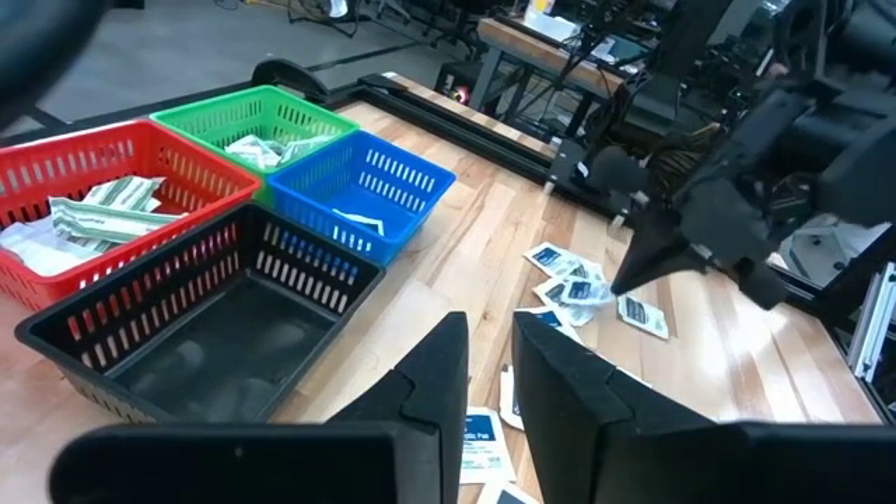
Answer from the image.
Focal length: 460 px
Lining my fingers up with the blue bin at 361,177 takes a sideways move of 10.4 centimetres to the left.
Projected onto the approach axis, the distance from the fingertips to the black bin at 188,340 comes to 14.0 centimetres.
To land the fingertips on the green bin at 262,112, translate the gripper 20.7 centimetres to the left, 3.6 centimetres up and 39.3 centimetres forward.
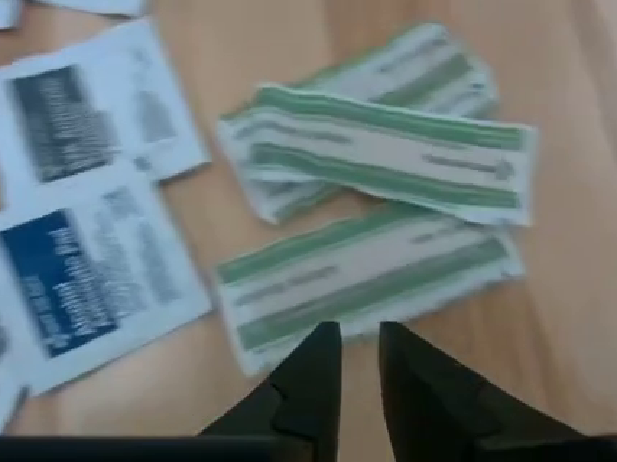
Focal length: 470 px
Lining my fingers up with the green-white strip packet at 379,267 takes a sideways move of 0.7 centimetres to the right.
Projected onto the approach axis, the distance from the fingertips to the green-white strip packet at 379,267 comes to 2.7 centimetres.
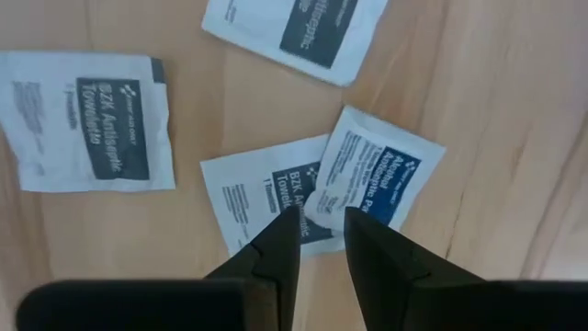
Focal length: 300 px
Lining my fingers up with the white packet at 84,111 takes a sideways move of 8.2 centimetres to the left.
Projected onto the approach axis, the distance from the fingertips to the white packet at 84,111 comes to 0.5 centimetres.
